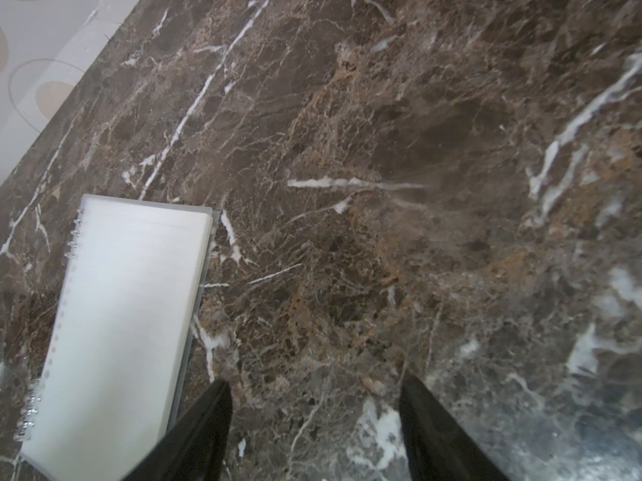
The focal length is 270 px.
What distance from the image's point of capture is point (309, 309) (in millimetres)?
158

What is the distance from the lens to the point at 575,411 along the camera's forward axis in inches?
4.34

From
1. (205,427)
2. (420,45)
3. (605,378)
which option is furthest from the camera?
(420,45)

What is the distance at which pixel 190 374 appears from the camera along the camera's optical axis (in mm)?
182

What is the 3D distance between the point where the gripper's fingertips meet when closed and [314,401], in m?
0.062

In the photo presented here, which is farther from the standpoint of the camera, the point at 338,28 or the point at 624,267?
the point at 338,28

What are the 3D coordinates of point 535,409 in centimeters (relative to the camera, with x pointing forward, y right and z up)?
(11.5, 8.9, -6.6)

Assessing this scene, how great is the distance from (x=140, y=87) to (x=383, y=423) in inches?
13.21

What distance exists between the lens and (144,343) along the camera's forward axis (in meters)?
0.201

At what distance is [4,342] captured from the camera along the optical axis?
27.5 centimetres

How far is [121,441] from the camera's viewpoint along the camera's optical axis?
0.635ft

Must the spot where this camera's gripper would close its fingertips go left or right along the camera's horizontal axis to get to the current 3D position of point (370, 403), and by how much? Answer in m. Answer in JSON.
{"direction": "right", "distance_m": 0.027}

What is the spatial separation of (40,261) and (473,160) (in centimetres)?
40.4

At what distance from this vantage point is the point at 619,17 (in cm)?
12.7

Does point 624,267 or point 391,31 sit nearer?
point 624,267

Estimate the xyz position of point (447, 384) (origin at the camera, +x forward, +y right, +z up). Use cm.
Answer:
(12.7, 5.9, -6.3)

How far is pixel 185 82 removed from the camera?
23.7 cm

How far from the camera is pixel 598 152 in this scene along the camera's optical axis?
0.121m

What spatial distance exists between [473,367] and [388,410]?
0.147ft

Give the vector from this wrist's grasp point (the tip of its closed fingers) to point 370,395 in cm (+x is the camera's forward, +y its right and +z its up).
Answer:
(4.3, 2.7, -2.4)

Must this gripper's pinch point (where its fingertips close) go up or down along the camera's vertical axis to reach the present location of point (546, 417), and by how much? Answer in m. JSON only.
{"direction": "down", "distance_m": 0.018}

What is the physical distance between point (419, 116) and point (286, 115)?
0.089 m

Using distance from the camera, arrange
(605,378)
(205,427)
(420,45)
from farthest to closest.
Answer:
1. (420,45)
2. (605,378)
3. (205,427)

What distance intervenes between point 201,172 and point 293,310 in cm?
12.8

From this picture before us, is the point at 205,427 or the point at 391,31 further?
the point at 391,31

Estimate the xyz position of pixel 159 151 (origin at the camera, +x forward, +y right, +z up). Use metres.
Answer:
(0.235, -0.143, 0.074)

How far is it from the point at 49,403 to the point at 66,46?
1.213 ft
